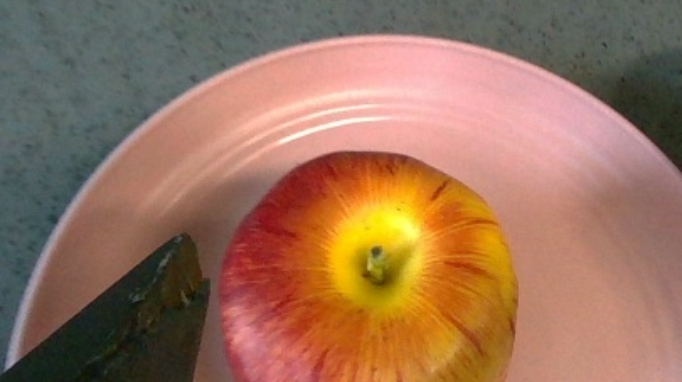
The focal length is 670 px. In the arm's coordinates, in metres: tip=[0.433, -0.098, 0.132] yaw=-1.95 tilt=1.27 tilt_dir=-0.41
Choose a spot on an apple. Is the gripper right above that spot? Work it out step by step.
Apple: at (371, 312)
Spot straight below the gripper: (434, 347)
Offset right in the image ≈ -0.012 m
Offset up in the image ≈ 0.007 m
Image right, in the arm's axes = (cos(yaw), sin(yaw)) = (cos(-1.95), sin(-1.95)) = (-0.370, -0.929)
Image up, in the arm's axes = (-sin(yaw), cos(yaw)) = (0.929, -0.370)
Move = offset right × image right + offset up × image up = -0.012 × (-0.370, -0.929) + 0.007 × (0.929, -0.370) = (0.011, 0.009) m
Target = tip + move = (0.433, -0.098) + (0.011, 0.009) = (0.444, -0.089) m
Distance to move = √(0.011² + 0.009²) = 0.014 m
Lined up (within 0.02 m)? 0.014 < 0.02, so yes
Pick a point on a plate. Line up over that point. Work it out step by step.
Plate: at (613, 280)
Spot straight below the gripper: (434, 347)
Offset right in the image ≈ 0.066 m
Offset up in the image ≈ 0.049 m
Image right, in the arm's axes = (cos(yaw), sin(yaw)) = (cos(-1.95), sin(-1.95)) = (-0.370, -0.929)
Image up, in the arm's axes = (-sin(yaw), cos(yaw)) = (0.929, -0.370)
Move = offset right × image right + offset up × image up = 0.066 × (-0.370, -0.929) + 0.049 × (0.929, -0.370) = (0.021, -0.079) m
Target = tip + move = (0.433, -0.098) + (0.021, -0.079) = (0.454, -0.177) m
Distance to move = √(0.021² + (-0.079)²) = 0.082 m
Lined up before moving (within 0.02 m)? 0.082 ≥ 0.02, so no
